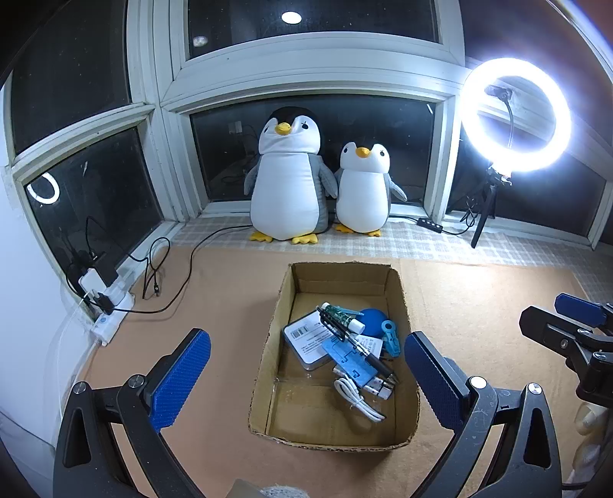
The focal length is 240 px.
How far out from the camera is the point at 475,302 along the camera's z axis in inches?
13.87

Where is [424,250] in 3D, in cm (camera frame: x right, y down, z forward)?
(26.0, -2.4, 48.0)

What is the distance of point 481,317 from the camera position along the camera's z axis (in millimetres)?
324

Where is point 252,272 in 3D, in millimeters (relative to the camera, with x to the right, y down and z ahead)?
(-109, 23, 456)

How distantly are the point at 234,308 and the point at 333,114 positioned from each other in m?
0.474

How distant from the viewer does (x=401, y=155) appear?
51.2 centimetres

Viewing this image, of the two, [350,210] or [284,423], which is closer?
[284,423]

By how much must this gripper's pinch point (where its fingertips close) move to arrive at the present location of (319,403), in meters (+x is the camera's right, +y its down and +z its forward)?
(0.015, 0.141, 0.121)

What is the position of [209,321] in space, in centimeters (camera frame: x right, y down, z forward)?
(-16.7, 10.2, 36.7)

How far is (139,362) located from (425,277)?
0.543 metres

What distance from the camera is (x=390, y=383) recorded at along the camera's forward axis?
0.821 ft

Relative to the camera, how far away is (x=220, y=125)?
52.4 centimetres

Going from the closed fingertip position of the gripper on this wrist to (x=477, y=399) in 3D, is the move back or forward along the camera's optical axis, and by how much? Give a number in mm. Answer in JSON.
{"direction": "back", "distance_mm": 79}

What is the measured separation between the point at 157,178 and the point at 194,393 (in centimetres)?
56.4

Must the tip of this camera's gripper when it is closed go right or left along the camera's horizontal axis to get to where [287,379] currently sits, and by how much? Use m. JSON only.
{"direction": "left", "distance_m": 0.026}

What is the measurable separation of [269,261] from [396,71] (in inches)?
19.03

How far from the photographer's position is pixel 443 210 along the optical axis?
539mm

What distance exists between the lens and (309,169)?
0.458m

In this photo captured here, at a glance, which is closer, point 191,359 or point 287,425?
point 191,359

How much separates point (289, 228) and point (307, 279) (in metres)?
0.159

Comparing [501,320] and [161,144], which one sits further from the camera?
[161,144]

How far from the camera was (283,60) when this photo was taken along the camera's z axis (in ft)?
1.178

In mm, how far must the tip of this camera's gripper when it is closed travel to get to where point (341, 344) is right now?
176

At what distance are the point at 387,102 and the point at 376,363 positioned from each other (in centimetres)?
52.9

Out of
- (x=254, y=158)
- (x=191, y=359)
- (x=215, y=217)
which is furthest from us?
(x=215, y=217)

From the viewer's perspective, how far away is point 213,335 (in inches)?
13.58

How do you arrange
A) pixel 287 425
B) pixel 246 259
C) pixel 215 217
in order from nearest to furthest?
pixel 287 425 → pixel 246 259 → pixel 215 217
